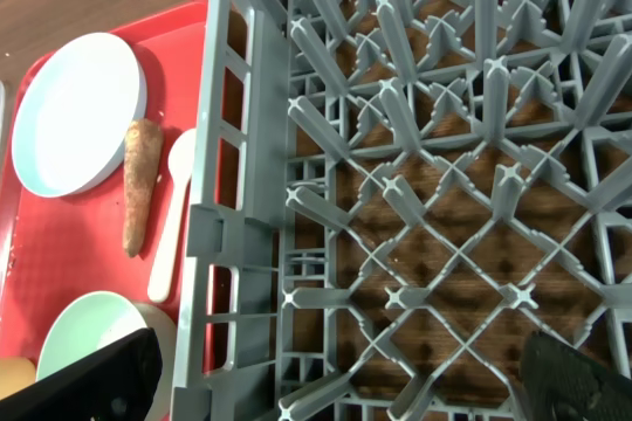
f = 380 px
Where is the red tray at pixel (56, 259) left-right relative to the gripper fingers, and how far?
[a] left: 11.4in [b] right: 11.4in
-> a
Where is the white spoon at pixel (181, 152) left-right relative to the gripper fingers, and how far?
[a] left: 5.8in [b] right: 5.8in
-> a
Determine if the end effector, advanced 4in along its pointing direction, would still be short of the red tray at pixel (56, 259).
[a] No [b] Yes
-> b
